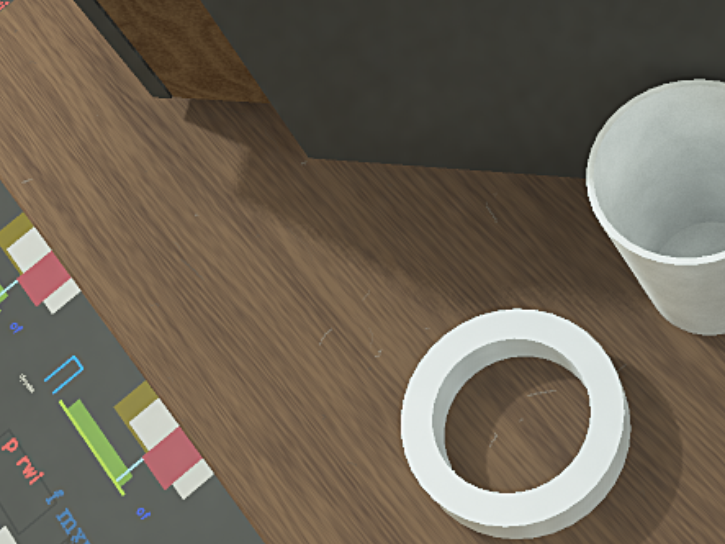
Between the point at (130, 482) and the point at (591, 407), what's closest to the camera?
The point at (591, 407)

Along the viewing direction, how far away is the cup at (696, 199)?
Roughly 27.3 inches

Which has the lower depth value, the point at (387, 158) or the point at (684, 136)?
The point at (684, 136)

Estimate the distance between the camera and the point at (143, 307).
Roughly 31.2 inches

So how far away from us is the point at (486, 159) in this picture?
Roughly 29.5 inches

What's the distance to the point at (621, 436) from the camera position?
Roughly 26.0 inches

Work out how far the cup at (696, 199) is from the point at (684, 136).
Roughly 2.0 inches

